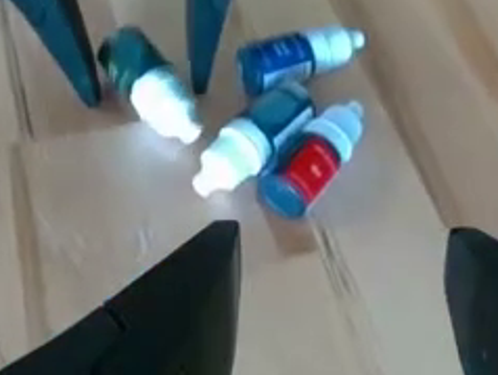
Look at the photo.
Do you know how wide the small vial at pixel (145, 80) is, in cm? A gripper closing on the small vial at pixel (145, 80) needs an opening of about 1.8 cm.
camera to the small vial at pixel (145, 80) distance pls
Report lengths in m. The camera sees the small vial at pixel (145, 80) at a depth of 0.229 m.
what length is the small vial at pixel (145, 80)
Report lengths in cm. Lengthwise, the small vial at pixel (145, 80) comes in at around 4.7 cm.
